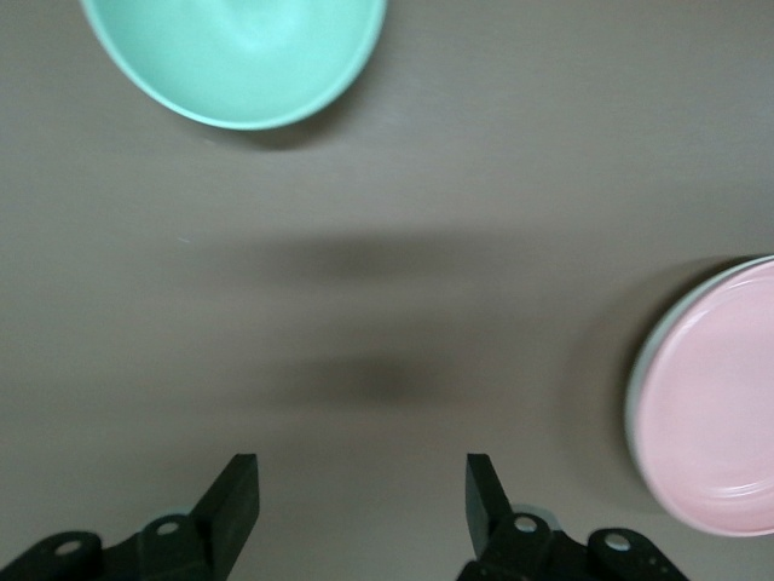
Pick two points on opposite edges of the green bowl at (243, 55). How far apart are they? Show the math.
Physical span: about 11.3 cm
Edges: (116, 65), (364, 65)
Apparent span = 364 - 116 = 248 px
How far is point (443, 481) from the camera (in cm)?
33.8
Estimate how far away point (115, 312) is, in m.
0.296
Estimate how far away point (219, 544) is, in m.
0.122
